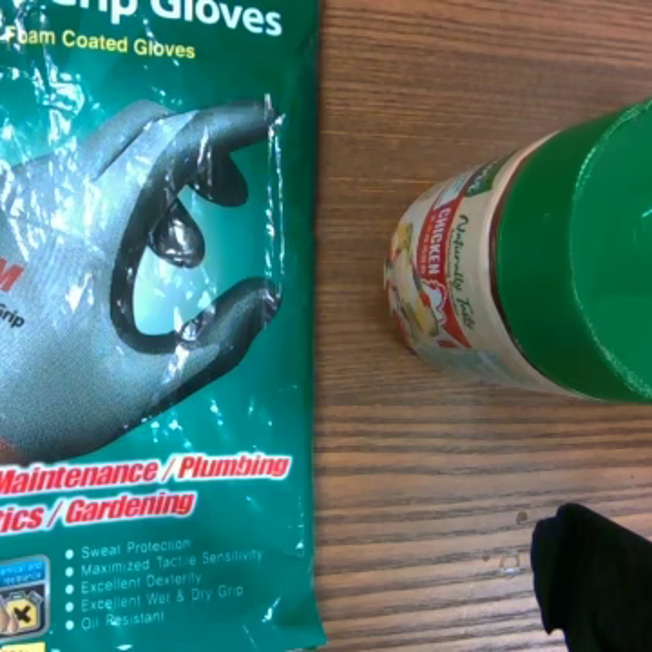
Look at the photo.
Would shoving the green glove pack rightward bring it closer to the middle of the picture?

Yes.

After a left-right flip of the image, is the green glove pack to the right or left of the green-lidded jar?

Right.

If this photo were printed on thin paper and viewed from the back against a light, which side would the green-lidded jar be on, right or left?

Left.

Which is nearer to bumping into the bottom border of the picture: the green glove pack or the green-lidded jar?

The green-lidded jar.

